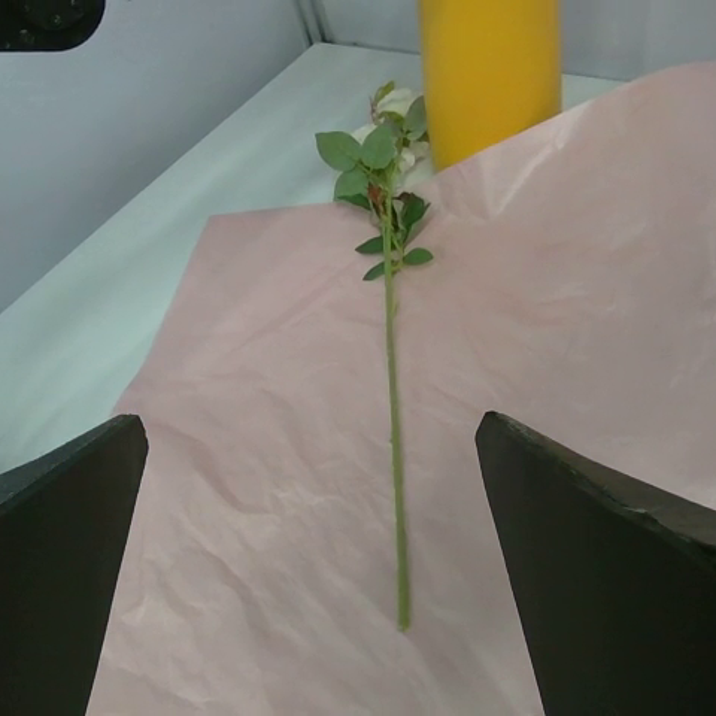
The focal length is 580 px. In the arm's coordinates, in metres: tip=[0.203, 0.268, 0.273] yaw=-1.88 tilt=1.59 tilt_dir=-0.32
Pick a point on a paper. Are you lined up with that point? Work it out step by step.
Paper: pixel (597, 302)
Spot straight below the gripper: (448, 652)
Offset right in the image ~ 0.147 m
Offset up in the image ~ 0.223 m
Image right, in the arm's axes = (cos(yaw), sin(yaw)) = (cos(-1.88), sin(-1.88)) = (-0.304, -0.953)
Image up, in the arm's axes = (-sin(yaw), cos(yaw)) = (0.953, -0.304)
Move = offset right * image right + offset up * image up = 0.147 * (-0.304, -0.953) + 0.223 * (0.953, -0.304) = (0.168, -0.208) m
Target = tip + move = (0.203, 0.268) + (0.168, -0.208) = (0.371, 0.060) m
Length of the move = sqrt(0.168**2 + (-0.208)**2) = 0.267 m
Lined up (within 0.02 m)? 0.267 >= 0.02, so no
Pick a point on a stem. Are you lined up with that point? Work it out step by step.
Stem: pixel (388, 202)
Spot straight below the gripper: (448, 652)
Offset right in the image ~ 0.006 m (as if seen from straight overhead; perspective puts the point's pixel left of the landing spot)
Offset up in the image ~ 0.389 m
Image right, in the arm's axes = (cos(yaw), sin(yaw)) = (cos(-1.88), sin(-1.88)) = (-0.304, -0.953)
Image up, in the arm's axes = (-sin(yaw), cos(yaw)) = (0.953, -0.304)
Move = offset right * image right + offset up * image up = 0.006 * (-0.304, -0.953) + 0.389 * (0.953, -0.304) = (0.369, -0.124) m
Target = tip + move = (0.203, 0.268) + (0.369, -0.124) = (0.572, 0.144) m
Length of the move = sqrt(0.369**2 + (-0.124)**2) = 0.389 m
Lined up (within 0.02 m)? 0.389 >= 0.02, so no
